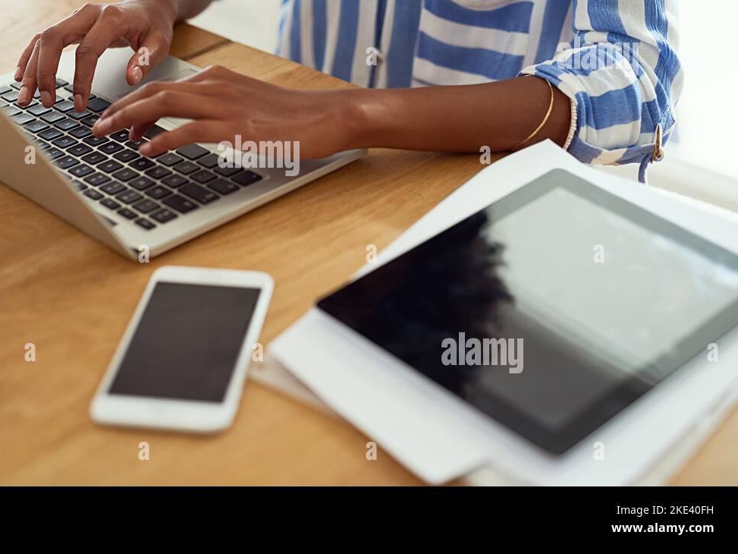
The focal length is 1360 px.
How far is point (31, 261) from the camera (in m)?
0.957
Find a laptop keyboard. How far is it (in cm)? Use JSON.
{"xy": [121, 162], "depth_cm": 104.1}
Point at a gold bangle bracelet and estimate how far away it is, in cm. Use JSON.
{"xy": [544, 117], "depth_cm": 107.5}
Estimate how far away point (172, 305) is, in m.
0.896
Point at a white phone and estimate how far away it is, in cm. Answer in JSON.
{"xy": [185, 350], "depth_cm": 86.0}
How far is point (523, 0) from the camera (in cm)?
133.0
